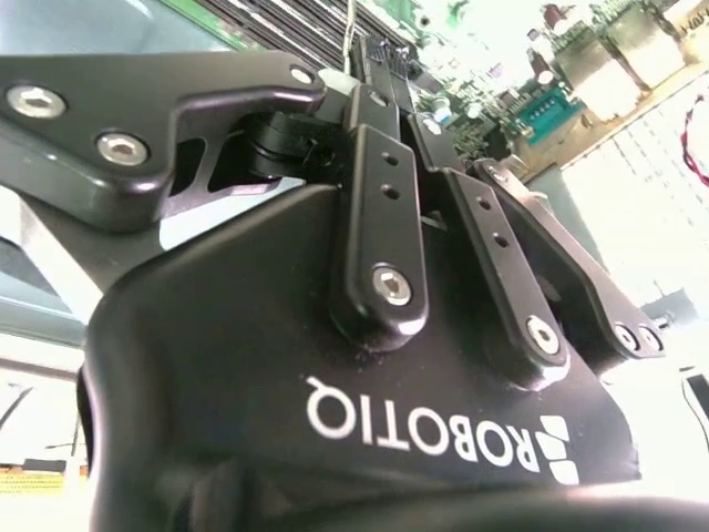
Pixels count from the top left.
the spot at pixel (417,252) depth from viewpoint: 4 inches
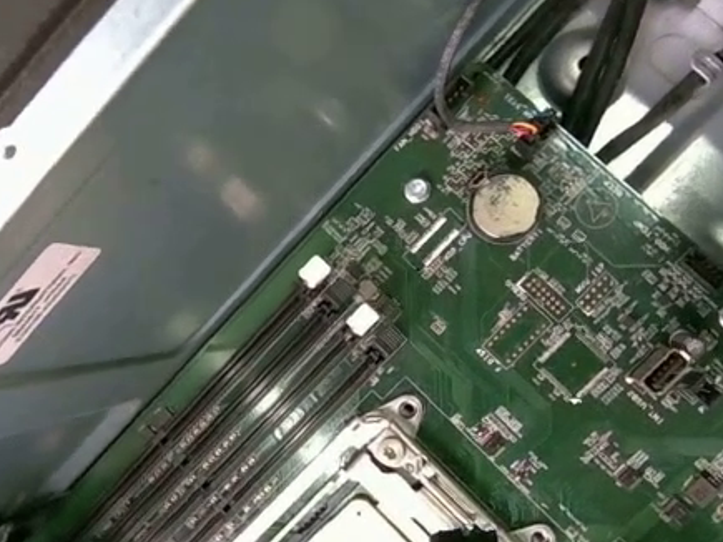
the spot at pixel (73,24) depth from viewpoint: 3 inches
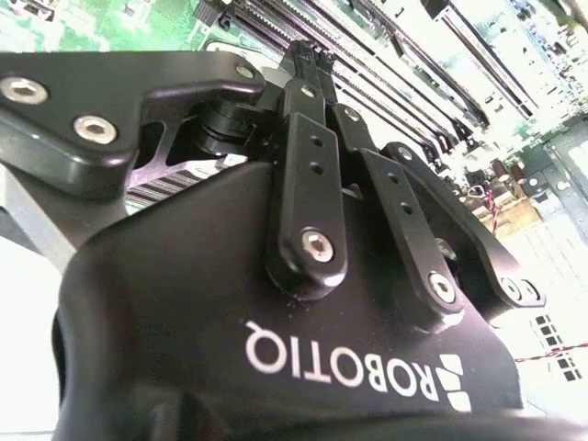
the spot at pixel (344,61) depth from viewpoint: 6 inches
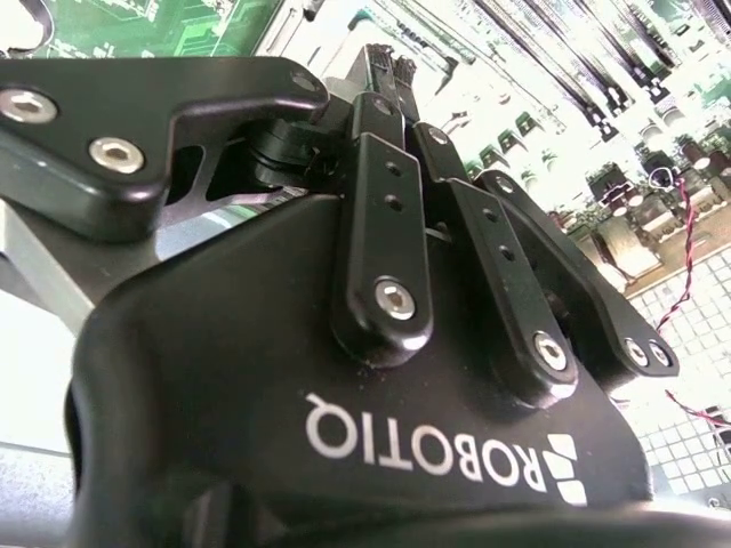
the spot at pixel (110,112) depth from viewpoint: 3 inches
